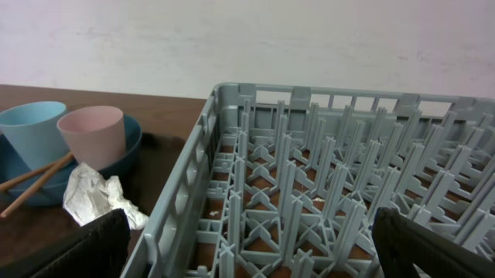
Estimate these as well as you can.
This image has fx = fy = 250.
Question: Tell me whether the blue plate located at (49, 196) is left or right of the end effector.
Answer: Left.

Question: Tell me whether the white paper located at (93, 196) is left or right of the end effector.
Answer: Left.

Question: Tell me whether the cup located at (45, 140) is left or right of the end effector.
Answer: Left.

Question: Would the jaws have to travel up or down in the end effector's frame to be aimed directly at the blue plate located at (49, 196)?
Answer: Down.

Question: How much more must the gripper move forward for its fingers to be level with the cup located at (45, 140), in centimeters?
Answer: About 22.4 cm.

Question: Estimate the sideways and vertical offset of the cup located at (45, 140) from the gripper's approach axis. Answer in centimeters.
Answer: 26.6 cm to the left, then 6.8 cm down.

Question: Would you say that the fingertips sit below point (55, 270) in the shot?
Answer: No.

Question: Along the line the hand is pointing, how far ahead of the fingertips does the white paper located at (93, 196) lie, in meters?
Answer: About 0.149 m.

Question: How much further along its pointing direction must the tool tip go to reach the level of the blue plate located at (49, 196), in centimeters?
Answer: About 15.5 cm.

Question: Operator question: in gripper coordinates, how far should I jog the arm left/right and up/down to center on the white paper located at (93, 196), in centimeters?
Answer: 16.7 cm to the left, then 10.1 cm down.

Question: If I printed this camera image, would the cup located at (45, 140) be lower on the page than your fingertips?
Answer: No.

